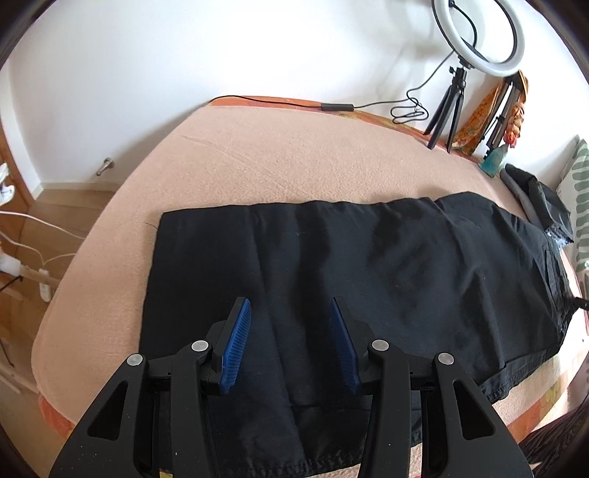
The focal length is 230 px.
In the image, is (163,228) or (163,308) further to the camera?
(163,228)

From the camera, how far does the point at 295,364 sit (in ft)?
0.391

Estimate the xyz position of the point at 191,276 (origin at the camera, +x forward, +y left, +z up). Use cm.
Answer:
(14.7, 7.0, -2.2)

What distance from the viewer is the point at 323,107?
0.400m

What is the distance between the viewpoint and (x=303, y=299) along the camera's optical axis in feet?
0.478

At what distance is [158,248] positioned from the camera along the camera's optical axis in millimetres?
157

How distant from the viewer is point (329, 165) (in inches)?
10.36

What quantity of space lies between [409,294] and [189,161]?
0.885ft

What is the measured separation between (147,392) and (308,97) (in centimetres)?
55.6

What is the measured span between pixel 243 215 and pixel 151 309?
0.344ft

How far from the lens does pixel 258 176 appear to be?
0.767 feet

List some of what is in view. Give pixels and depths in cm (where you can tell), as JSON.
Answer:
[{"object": "white wall", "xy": [184, 55]}, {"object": "small black tripod", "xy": [454, 96], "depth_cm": 29.1}, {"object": "black cable", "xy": [405, 107]}, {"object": "bed", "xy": [280, 166], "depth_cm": 25.0}, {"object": "ring light", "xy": [479, 37]}]

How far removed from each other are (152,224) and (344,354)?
0.187m

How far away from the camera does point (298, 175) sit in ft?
0.793

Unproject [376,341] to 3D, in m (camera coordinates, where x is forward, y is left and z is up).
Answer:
(0.073, -0.031, -0.035)

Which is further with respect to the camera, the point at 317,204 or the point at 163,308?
the point at 317,204

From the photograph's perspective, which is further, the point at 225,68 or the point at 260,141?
the point at 225,68

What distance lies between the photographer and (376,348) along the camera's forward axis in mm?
69
